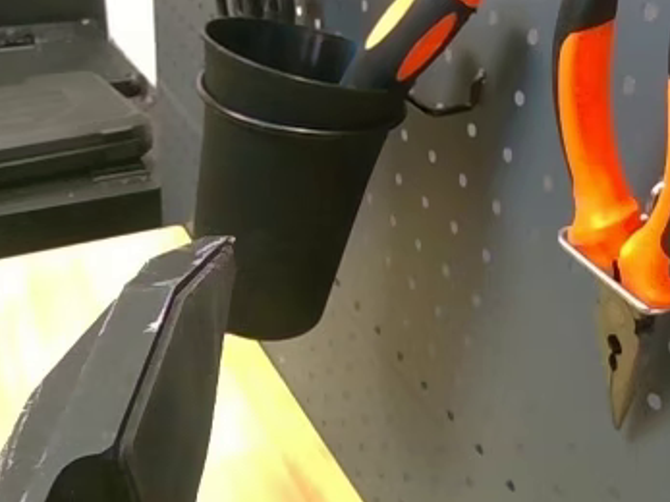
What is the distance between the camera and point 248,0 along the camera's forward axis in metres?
0.415

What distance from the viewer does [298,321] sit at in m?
0.330

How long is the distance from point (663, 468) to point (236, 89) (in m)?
0.202

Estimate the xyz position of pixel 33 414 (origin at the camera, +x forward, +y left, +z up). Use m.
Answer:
(0.085, 0.032, -0.017)

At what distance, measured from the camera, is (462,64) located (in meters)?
0.318

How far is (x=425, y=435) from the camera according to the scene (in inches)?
16.23

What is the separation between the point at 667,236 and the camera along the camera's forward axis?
19.4 cm

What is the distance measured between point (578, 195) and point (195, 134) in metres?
0.487

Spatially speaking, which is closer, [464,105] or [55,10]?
[464,105]

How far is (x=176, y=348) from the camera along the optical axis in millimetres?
99

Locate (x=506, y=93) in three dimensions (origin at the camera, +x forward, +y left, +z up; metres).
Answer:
(0.298, -0.068, 0.063)

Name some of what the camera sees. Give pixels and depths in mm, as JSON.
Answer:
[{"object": "pliers", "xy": [595, 147], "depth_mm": 214}]

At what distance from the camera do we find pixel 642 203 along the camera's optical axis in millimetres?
249

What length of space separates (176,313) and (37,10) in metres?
1.544

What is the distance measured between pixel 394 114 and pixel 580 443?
14.9 cm

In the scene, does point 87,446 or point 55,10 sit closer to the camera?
point 87,446

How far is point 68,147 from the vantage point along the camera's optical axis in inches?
39.63

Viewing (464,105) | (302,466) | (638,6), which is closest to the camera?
(638,6)
